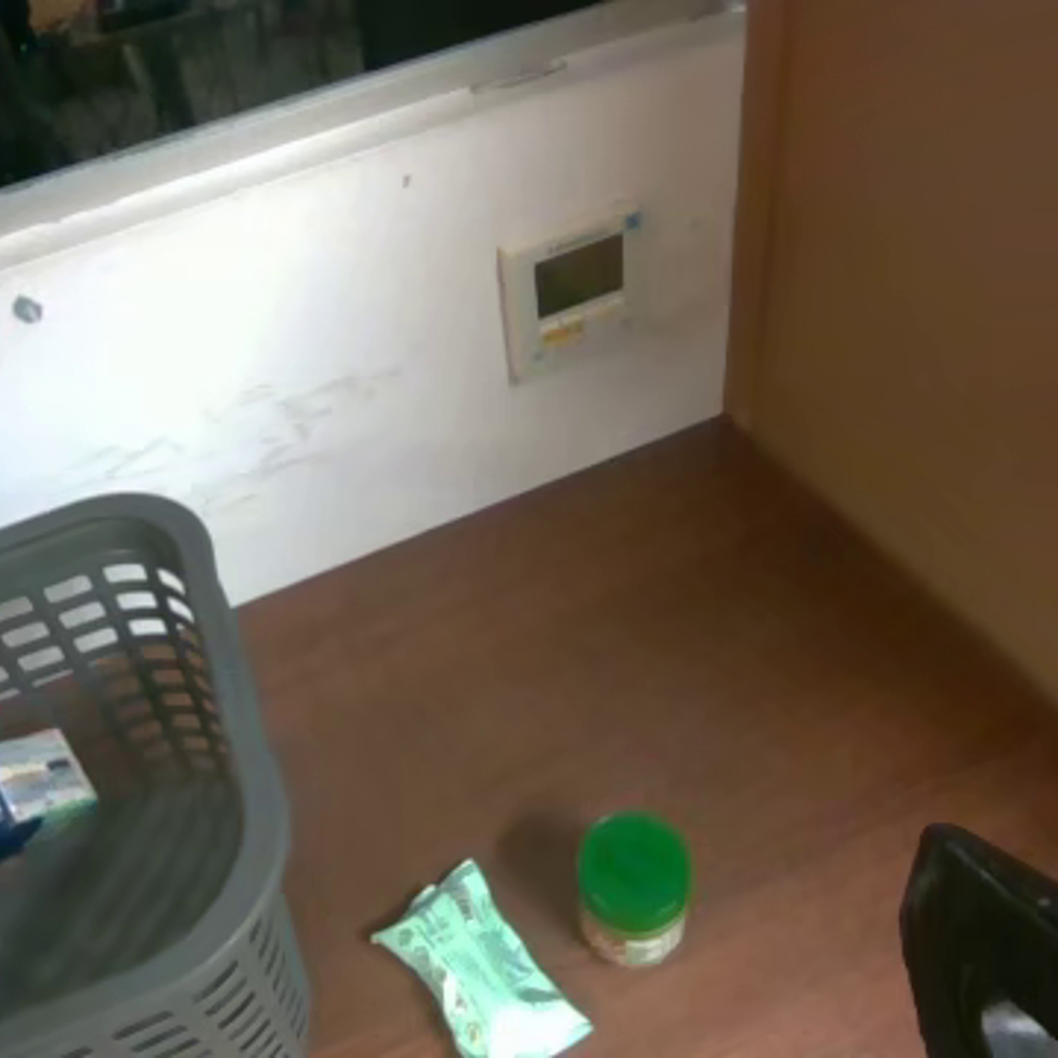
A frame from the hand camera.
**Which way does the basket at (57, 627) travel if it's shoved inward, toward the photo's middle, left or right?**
right

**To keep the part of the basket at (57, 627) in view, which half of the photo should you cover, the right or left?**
right

